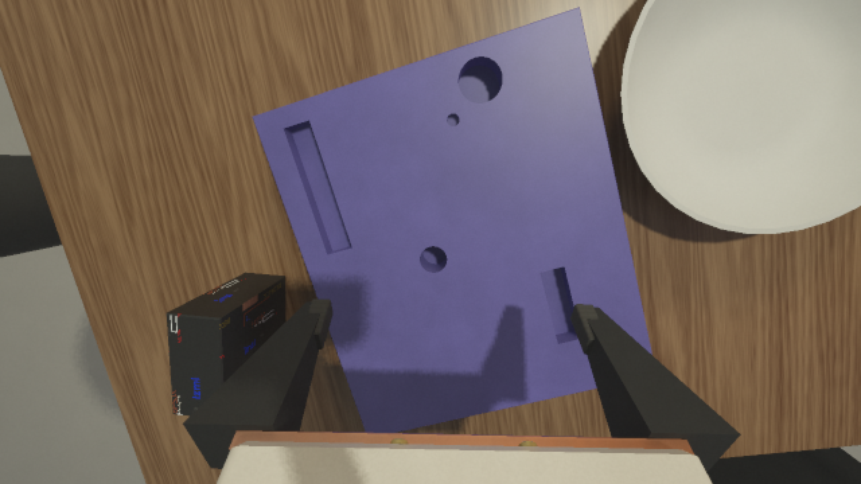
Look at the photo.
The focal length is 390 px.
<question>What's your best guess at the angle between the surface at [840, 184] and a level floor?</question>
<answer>48°</answer>
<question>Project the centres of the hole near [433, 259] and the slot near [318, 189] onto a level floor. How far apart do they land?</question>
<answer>8 cm</answer>
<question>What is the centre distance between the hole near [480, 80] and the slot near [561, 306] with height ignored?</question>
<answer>13 cm</answer>
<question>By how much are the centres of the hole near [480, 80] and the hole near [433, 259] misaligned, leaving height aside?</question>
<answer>10 cm</answer>
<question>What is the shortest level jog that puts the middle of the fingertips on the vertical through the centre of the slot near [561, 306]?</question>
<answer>7 cm</answer>
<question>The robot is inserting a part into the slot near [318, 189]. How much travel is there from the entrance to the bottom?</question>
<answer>1 cm</answer>
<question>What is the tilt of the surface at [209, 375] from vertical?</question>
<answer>90°</answer>
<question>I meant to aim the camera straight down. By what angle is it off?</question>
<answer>12°</answer>
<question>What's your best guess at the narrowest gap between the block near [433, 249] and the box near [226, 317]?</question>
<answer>3 cm</answer>
